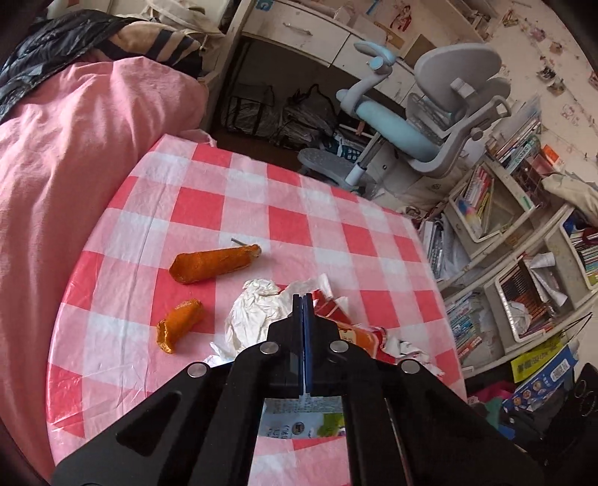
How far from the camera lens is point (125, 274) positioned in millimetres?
158

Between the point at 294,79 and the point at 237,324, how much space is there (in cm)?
151.2

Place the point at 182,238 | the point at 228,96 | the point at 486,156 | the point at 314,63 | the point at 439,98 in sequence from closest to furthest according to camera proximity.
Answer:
the point at 182,238, the point at 439,98, the point at 486,156, the point at 228,96, the point at 314,63

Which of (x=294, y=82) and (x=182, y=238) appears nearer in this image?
(x=182, y=238)

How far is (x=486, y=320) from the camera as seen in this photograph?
71.2 cm

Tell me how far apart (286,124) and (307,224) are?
3.638 feet

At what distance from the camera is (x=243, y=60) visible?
41.80 inches

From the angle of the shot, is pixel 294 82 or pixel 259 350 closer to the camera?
pixel 259 350

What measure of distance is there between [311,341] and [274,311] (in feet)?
0.268

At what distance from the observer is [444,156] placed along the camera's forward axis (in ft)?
1.757

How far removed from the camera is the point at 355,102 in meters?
0.590

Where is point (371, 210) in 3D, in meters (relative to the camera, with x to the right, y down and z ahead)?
(0.133, -0.059, 0.398)

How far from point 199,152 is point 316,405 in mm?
325

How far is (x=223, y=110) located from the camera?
1.045m

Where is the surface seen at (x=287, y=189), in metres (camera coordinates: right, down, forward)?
(-0.014, -0.078, 0.327)

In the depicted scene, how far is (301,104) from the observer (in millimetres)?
1230

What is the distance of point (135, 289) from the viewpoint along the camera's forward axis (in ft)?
0.514

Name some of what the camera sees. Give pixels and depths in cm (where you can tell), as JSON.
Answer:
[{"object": "pink-covered bed", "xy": [75, 168]}, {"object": "grey-blue office chair", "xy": [429, 131], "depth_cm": 57.2}, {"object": "red-and-white checked table", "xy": [292, 224], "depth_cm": 29.0}, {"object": "orange-red wrapper", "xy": [355, 336], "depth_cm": 13.5}, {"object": "blue-white carton", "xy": [302, 415]}]
